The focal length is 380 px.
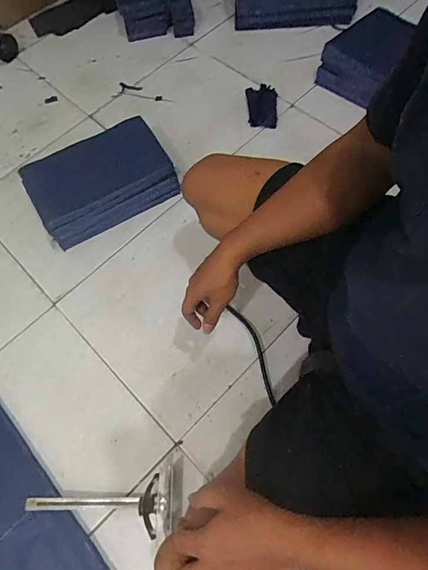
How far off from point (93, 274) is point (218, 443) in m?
0.447

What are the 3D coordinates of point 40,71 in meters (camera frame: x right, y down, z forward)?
(-0.526, -0.647, 1.142)

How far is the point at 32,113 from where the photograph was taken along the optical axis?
1.058 meters

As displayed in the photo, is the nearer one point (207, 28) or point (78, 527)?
point (78, 527)

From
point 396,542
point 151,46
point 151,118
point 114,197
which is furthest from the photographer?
point 151,46

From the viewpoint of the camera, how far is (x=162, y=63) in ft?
3.798

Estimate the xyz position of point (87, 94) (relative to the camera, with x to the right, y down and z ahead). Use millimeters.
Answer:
(-376, -564, 1120)

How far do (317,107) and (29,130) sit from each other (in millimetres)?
777

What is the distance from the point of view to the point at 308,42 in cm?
113.2

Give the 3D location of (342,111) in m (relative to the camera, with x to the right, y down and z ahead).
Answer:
(0.340, -0.460, 0.999)

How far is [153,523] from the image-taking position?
0.633m

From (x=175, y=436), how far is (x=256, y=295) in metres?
0.319

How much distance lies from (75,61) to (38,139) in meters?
0.313

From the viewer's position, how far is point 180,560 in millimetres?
410

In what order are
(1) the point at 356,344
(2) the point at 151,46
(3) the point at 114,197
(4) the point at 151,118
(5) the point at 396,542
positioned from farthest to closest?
(2) the point at 151,46 → (4) the point at 151,118 → (3) the point at 114,197 → (1) the point at 356,344 → (5) the point at 396,542

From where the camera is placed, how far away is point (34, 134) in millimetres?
1025

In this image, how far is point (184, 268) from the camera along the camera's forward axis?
2.764 feet

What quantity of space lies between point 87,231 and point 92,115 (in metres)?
0.419

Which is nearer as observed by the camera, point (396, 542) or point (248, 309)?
point (396, 542)

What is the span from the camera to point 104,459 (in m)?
0.701

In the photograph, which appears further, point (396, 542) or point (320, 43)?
point (320, 43)

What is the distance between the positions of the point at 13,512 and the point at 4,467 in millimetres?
79

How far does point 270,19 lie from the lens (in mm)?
1169
